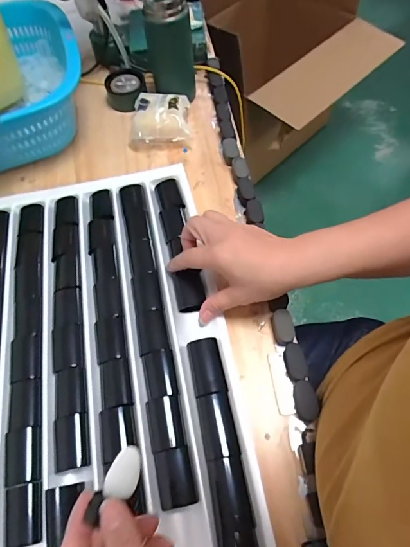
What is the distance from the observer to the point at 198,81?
0.641 m

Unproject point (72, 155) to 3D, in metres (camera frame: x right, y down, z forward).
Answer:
(-0.198, -0.176, 0.570)

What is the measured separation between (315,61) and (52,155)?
3.625 feet

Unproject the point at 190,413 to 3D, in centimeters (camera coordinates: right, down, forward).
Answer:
(-1.4, 13.6, 37.0)

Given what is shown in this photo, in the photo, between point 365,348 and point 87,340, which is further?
point 87,340

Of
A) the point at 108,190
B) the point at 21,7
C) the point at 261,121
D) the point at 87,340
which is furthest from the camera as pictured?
the point at 261,121

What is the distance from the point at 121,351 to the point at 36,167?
1.081 ft

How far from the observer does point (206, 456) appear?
35.3cm

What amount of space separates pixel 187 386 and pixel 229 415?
1.93 inches

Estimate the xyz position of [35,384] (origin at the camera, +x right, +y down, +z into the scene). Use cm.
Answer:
(-17.3, 11.2, 38.8)

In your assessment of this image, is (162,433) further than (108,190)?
No

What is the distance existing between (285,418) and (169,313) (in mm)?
162

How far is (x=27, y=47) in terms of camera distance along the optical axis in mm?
627

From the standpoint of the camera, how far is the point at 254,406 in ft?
1.240

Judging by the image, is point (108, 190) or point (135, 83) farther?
point (135, 83)

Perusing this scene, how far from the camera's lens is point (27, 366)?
15.63 inches

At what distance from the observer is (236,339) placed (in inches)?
16.33

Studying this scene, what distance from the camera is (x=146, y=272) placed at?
44.2cm

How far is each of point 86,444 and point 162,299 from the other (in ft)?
0.534

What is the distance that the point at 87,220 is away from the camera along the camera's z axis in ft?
1.606

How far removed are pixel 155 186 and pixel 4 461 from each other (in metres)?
0.356

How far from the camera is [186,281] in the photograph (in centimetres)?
44.6

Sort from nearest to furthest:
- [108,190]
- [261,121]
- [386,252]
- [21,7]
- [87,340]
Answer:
[386,252], [87,340], [108,190], [21,7], [261,121]
